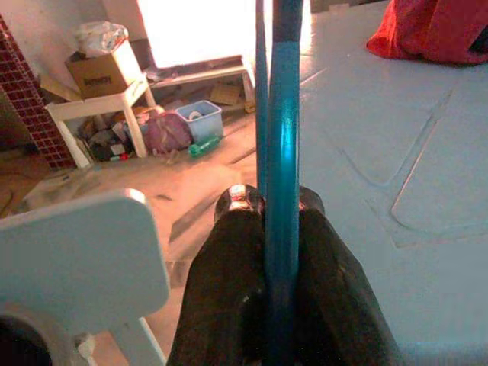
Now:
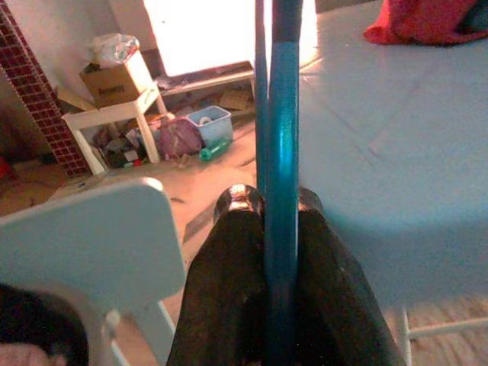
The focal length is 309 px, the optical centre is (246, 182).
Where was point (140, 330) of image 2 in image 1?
[120, 347]
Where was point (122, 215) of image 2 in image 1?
[100, 229]
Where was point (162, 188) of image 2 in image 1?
[145, 200]
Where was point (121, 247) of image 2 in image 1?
[99, 263]
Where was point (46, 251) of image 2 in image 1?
[14, 268]
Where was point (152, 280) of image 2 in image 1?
[132, 296]
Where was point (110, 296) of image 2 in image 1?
[87, 314]
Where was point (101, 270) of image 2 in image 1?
[76, 287]
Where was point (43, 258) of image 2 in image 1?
[11, 276]
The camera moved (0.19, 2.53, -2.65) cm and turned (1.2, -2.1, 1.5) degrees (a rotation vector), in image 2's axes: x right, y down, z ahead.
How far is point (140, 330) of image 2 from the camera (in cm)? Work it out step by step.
In image 1: (120, 347)
Lens distortion: small
Corrected for the turn = (120, 347) rotated by (-1.2, 2.1, -1.5) degrees = (136, 356)
Shift in y = 356 − 330 = 26 px
Pixels from centre = 356 − 182 = 174 px
Depth = (focal length × move down − pixels from centre × move ahead) / shift = (309 × 2.53 − 174 × (-2.65)) / 26 = (781.77 − (-461.1)) / 26 = 1242.87 / 26 = 47.8 cm
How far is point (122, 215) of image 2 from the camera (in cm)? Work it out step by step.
In image 1: (100, 229)
Lens distortion: small
Corrected for the turn = (100, 229) rotated by (-1.2, 2.1, -1.5) degrees = (114, 238)
Shift in y = 238 − 215 = 23 px
Pixels from centre = 238 − 182 = 56 px
Depth = (focal length × move down − pixels from centre × move ahead) / shift = (309 × 2.53 − 56 × (-2.65)) / 23 = (781.77 − (-148.4)) / 23 = 930.17 / 23 = 40.4 cm
